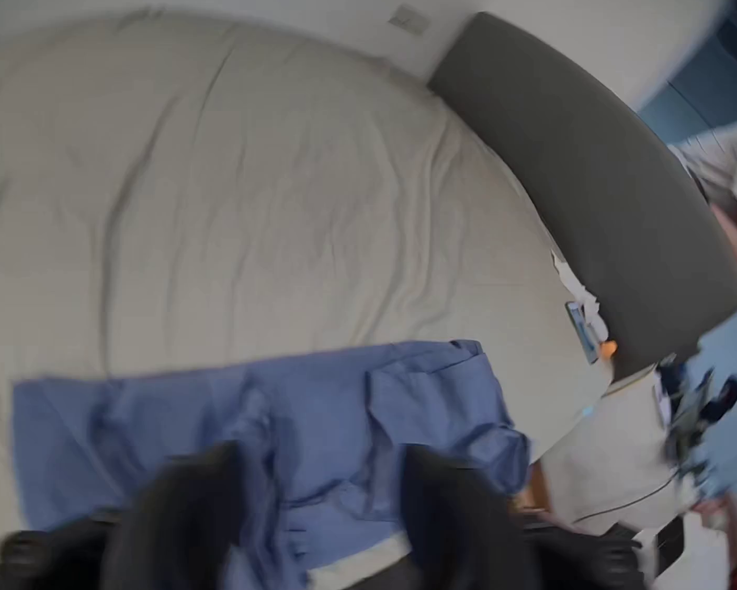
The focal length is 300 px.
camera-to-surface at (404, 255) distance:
15.9 inches
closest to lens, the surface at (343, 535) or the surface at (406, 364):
The surface at (343, 535)
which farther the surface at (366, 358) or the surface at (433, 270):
The surface at (433, 270)
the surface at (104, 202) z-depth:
8.6 inches
